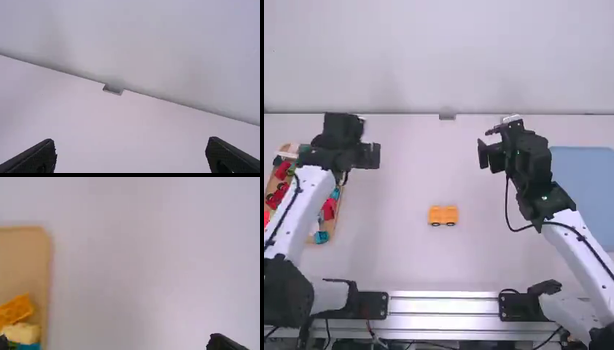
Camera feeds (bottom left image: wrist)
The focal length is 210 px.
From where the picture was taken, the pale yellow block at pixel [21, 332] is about 27.9 centimetres away.
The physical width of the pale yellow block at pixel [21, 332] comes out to 2.8 centimetres.
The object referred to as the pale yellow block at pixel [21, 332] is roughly 5.2 centimetres long.
